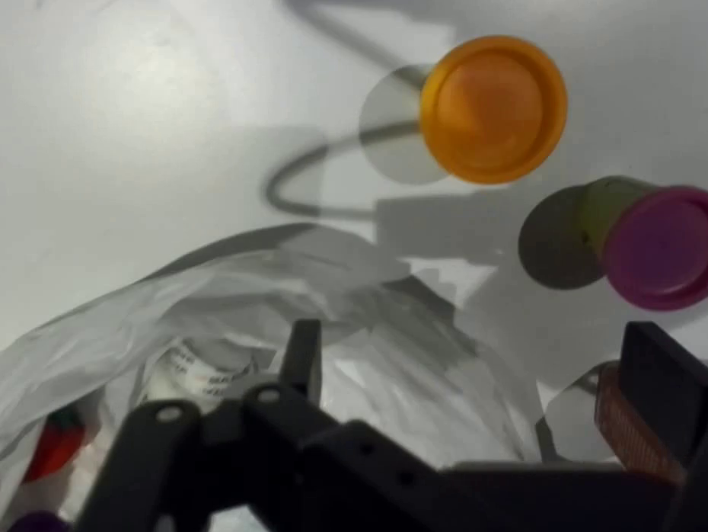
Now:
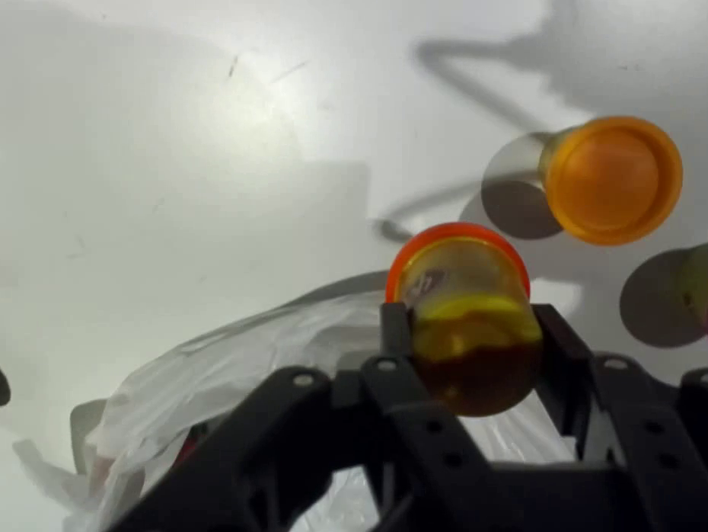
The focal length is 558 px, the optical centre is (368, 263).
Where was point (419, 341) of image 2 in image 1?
moved
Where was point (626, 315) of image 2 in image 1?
[525, 259]
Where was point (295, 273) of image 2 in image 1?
[155, 244]
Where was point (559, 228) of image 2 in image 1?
[441, 169]
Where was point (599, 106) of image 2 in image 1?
[476, 31]
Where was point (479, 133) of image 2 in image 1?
[349, 67]
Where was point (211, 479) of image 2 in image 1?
on the gripper
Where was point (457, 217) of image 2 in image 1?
[334, 166]
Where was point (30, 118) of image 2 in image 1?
out of view
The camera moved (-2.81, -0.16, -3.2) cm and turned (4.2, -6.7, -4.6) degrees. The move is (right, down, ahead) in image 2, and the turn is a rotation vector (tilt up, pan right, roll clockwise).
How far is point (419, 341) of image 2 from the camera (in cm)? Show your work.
Match in image 1: it moved, so can't triangulate
Depth by eye ≈ 15.4 cm
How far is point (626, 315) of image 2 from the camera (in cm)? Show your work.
Match in image 1: (525, 259)
Lens distortion: small
Without the rotation = (525, 259) rotated by (-4.2, 6.7, 4.6) degrees = (597, 317)
Disparity in x = 597 - 626 = -29 px
Pixels from centre = 597 - 368 = 229 px
Depth = (focal length * move right - pixels from centre * move ahead) / disparity = (558 * (-2.81) - 229 * (-3.2)) / (-29) = (-1567.98 - (-732.8)) / (-29) = -835.18 / (-29) = 28.8 cm
